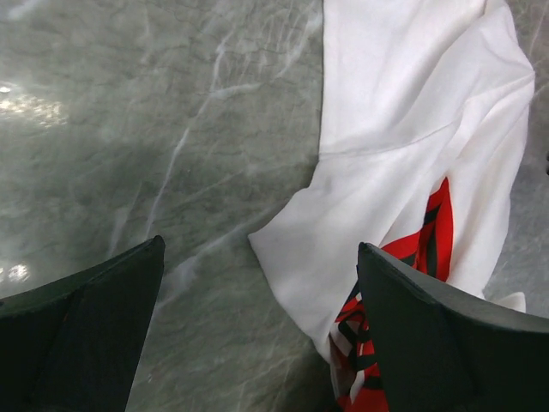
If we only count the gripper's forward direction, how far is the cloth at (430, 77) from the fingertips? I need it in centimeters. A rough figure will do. 13
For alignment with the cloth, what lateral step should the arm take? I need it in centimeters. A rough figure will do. 11 to the right
